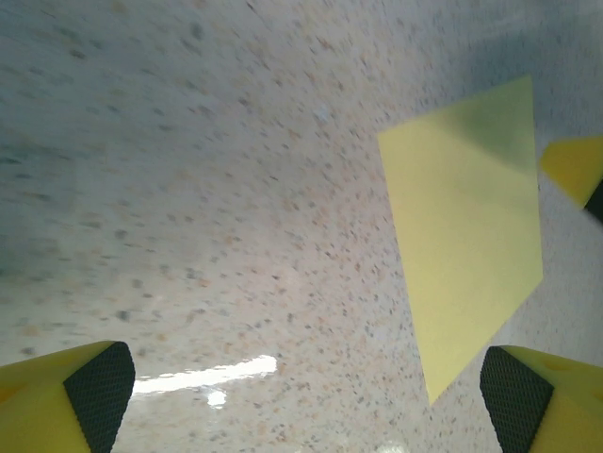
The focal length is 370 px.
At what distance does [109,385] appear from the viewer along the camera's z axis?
0.273 ft

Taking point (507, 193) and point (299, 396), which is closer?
point (299, 396)

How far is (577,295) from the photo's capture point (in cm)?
41.7

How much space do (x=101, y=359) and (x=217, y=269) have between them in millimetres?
69

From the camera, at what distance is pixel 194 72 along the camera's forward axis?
0.440ft

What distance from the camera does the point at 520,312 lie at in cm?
32.8

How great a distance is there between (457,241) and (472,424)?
15.8 cm

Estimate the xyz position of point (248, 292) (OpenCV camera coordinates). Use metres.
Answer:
(-0.023, 0.028, 0.157)

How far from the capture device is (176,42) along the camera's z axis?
0.424 feet

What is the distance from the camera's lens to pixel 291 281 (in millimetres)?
171

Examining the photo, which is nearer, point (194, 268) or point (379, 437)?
point (194, 268)

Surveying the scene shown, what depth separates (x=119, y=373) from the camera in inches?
3.41

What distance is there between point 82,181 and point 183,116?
4.1 cm

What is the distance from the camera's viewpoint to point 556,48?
1.038 ft

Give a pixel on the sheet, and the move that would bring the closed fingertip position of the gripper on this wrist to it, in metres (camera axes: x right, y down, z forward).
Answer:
[471,237], offset (0.122, -0.026, 0.171)

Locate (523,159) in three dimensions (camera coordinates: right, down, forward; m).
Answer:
(0.183, -0.054, 0.300)

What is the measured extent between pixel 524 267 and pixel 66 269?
1.126 ft

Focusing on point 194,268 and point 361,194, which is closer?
point 194,268
